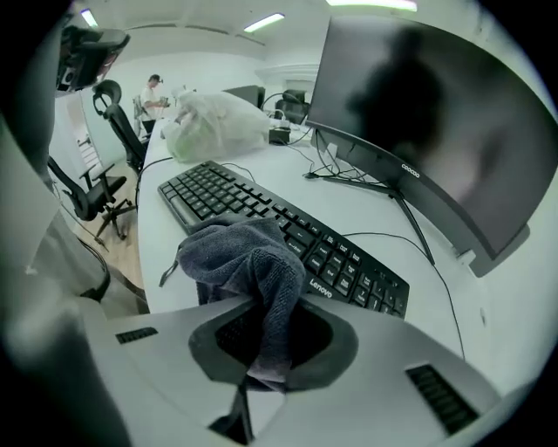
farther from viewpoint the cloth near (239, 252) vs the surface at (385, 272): the surface at (385, 272)
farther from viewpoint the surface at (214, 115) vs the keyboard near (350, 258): the surface at (214, 115)
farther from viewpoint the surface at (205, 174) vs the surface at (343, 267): the surface at (205, 174)
